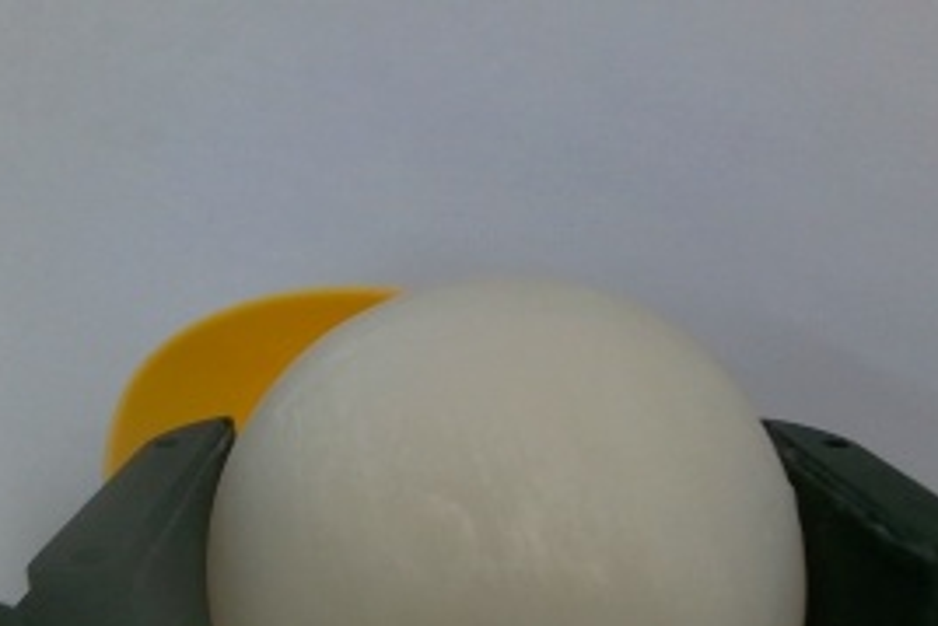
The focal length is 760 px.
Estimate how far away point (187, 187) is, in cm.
20.9
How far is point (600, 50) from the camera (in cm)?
20.5
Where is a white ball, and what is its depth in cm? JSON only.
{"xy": [505, 547], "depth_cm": 7.0}
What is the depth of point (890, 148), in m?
0.181
